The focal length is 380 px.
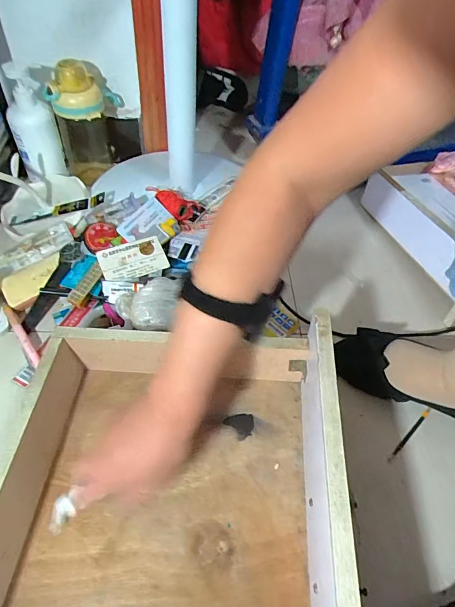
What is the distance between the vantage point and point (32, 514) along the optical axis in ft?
1.28

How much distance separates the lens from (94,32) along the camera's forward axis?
0.65 meters

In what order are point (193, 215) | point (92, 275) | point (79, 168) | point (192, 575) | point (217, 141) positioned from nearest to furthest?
point (192, 575)
point (92, 275)
point (193, 215)
point (79, 168)
point (217, 141)

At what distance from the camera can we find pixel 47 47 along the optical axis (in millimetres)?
699

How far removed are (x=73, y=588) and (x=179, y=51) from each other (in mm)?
855

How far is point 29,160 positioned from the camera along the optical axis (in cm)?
64.9

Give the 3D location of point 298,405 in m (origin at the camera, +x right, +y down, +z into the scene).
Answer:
(0.087, 0.125, 0.462)

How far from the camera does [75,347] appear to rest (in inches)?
17.78

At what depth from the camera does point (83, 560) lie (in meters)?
0.37

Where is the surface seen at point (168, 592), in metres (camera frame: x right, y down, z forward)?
(-0.055, 0.269, 0.351)

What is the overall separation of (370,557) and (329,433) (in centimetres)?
20.2

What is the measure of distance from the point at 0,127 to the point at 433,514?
86.0 centimetres

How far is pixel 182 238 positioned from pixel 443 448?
0.45 meters

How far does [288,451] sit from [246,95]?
819 millimetres

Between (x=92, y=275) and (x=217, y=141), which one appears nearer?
(x=92, y=275)

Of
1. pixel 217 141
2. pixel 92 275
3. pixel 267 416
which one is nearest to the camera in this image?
pixel 267 416

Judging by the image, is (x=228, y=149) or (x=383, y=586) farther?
(x=228, y=149)

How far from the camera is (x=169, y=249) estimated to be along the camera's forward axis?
56.4cm

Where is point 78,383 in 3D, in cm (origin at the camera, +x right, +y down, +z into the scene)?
(-18.6, 10.0, 47.5)

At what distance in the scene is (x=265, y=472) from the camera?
413mm

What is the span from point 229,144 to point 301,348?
0.63m

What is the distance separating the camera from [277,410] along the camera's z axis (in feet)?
1.50

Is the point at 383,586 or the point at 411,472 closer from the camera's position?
the point at 383,586
